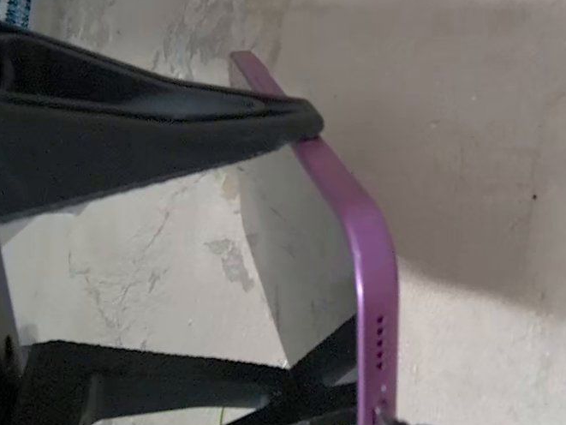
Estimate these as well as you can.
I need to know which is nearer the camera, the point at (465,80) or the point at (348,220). point at (348,220)
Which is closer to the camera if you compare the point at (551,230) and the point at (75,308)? point at (551,230)
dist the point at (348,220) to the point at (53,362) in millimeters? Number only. 108
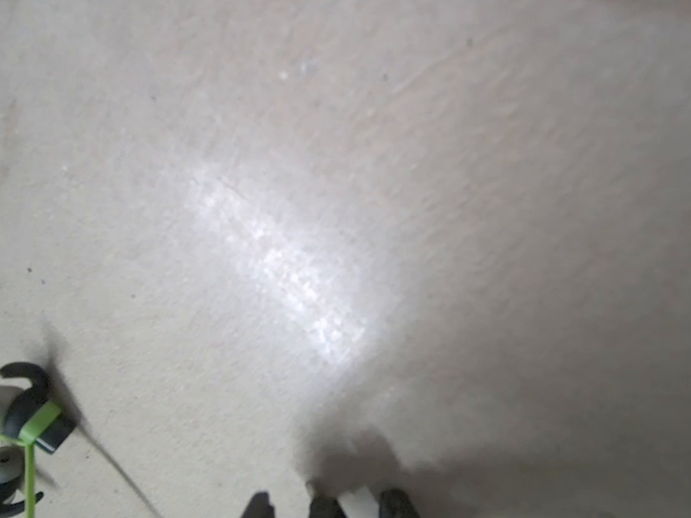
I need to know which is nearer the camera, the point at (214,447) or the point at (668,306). point at (668,306)
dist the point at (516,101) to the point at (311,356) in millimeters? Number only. 60
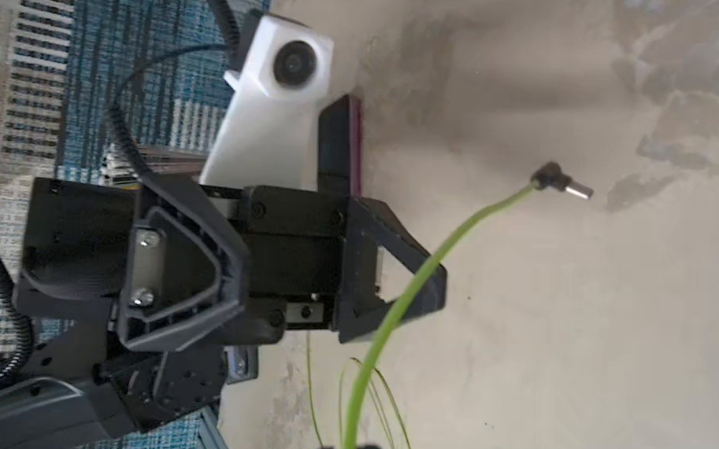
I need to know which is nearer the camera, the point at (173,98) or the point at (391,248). point at (391,248)
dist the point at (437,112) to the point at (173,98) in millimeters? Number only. 513
